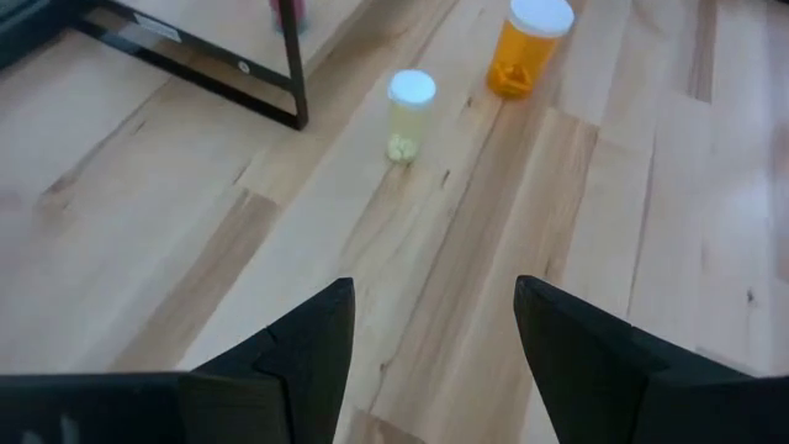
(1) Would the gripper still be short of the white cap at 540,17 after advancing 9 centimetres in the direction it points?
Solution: yes
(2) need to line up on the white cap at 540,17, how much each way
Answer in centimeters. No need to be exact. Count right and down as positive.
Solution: [+8, -10]
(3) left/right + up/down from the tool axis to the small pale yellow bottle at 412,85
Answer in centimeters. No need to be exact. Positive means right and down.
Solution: [+0, -5]
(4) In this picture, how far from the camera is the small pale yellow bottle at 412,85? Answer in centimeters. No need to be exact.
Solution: 23
